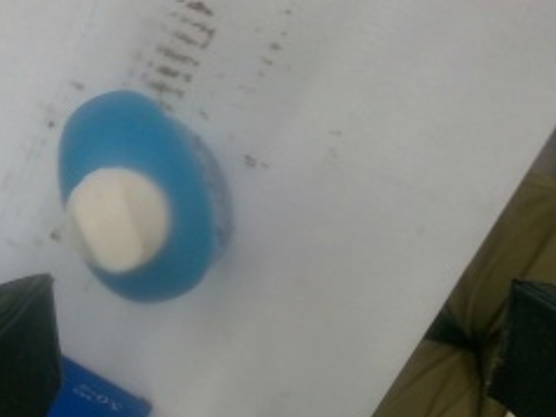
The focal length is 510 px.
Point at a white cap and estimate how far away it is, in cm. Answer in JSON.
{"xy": [116, 204], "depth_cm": 15.4}
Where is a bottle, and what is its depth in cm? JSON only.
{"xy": [144, 193], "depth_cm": 15.9}
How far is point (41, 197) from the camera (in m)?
0.35
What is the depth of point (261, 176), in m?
0.34
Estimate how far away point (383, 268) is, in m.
0.35
